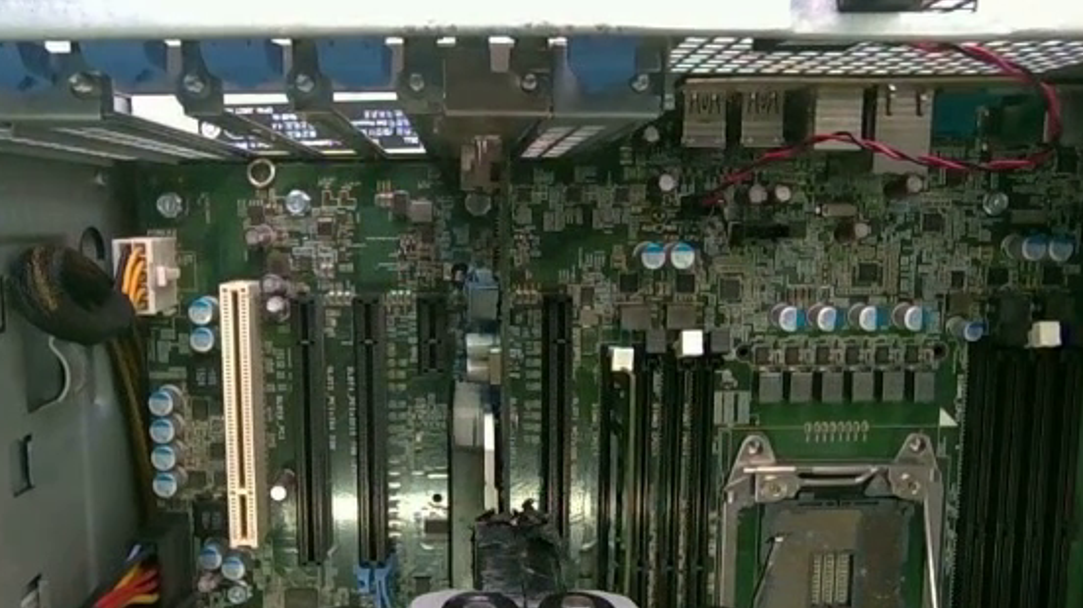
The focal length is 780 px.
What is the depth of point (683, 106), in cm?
23.3
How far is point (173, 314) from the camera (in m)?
0.252
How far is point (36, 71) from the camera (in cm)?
13.2
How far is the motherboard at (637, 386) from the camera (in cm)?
26.0
